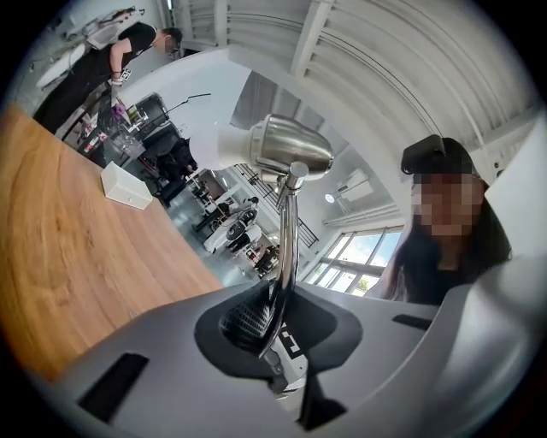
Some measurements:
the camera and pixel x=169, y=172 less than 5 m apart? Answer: yes
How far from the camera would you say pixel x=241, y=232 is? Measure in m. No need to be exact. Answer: roughly 2.9 m
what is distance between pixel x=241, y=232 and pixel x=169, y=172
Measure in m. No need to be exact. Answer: roughly 1.9 m
